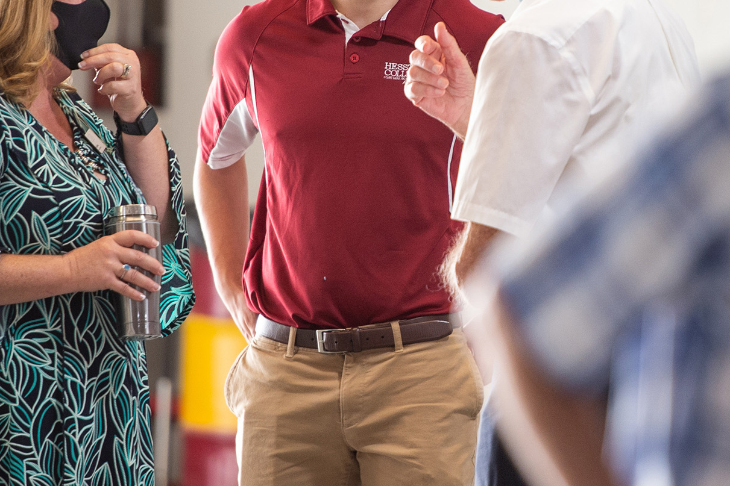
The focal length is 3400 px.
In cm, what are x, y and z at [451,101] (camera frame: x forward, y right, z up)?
(540, 14, 22)

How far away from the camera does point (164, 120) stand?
1428 centimetres

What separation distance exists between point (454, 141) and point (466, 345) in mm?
359

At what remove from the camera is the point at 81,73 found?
14.3 m

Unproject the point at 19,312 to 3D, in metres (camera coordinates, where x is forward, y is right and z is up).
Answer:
(5.22, -0.53, -0.11)

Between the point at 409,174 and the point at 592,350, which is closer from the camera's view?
the point at 592,350

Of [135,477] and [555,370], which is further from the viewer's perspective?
[135,477]

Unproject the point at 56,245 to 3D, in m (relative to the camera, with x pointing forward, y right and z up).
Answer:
(5.24, -0.47, 0.00)

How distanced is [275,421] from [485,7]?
6.52m

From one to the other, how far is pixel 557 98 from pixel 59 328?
1193 mm

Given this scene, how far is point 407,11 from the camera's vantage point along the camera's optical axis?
6.08 metres

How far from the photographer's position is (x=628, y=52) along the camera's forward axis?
14.8 feet

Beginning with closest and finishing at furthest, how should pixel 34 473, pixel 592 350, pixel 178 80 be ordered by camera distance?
pixel 592 350 → pixel 34 473 → pixel 178 80

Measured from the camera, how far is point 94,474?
528 cm

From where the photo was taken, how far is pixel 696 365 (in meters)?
2.29

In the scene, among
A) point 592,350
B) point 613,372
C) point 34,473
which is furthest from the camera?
point 34,473

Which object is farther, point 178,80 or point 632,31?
point 178,80

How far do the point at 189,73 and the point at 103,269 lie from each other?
358 inches

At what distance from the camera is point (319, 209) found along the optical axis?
19.1ft

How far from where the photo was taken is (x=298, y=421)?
19.3 feet

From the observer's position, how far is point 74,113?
5607mm

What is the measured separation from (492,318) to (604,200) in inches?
5.1

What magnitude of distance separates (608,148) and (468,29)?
1.65 m
